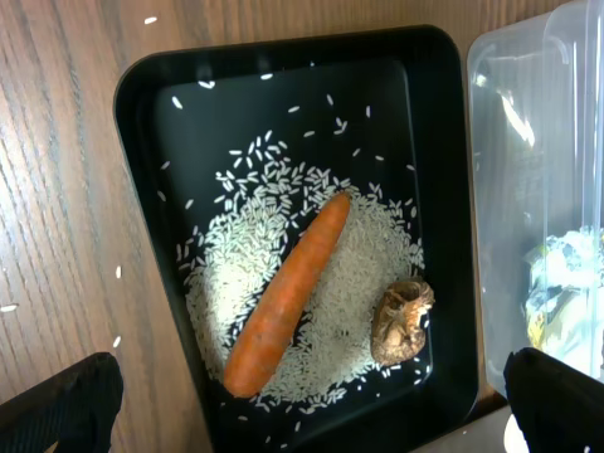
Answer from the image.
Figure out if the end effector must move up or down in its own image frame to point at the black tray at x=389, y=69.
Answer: up
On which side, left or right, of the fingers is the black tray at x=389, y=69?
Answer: right
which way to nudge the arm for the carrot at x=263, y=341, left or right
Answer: left
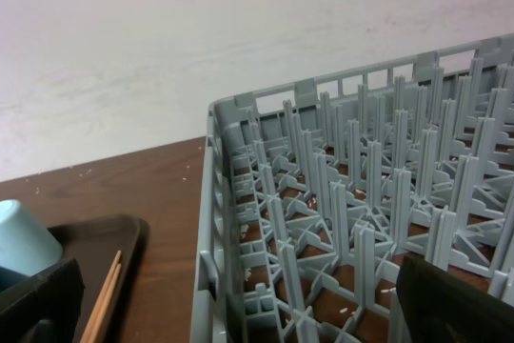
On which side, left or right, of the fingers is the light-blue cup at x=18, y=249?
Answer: left
